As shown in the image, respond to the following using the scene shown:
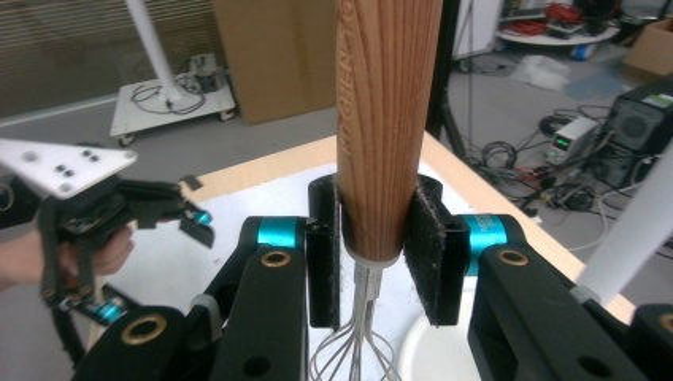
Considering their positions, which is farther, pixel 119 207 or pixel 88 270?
pixel 119 207

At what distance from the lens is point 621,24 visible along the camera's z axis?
7.739 feet

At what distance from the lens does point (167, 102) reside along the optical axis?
6.576 ft

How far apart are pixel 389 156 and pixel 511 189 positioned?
152.4 centimetres

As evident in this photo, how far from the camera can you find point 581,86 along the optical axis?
6.684ft

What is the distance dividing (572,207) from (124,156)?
150.6 cm

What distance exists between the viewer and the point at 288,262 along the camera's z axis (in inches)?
2.62

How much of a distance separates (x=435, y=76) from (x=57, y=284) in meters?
1.348

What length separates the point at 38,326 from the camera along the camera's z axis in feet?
3.661

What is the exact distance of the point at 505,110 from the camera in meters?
1.895

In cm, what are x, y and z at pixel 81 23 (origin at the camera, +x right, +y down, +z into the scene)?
(-149.5, -97.5, 200.3)

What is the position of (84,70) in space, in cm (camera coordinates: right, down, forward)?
(-158.6, -74.8, 215.1)

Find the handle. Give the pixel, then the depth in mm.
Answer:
(381, 129), 76 mm

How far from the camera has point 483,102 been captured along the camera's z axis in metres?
1.978

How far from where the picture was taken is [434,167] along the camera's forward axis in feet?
1.944

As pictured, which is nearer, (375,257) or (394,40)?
(394,40)

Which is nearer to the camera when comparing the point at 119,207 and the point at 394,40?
the point at 394,40

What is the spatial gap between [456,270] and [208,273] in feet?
1.397
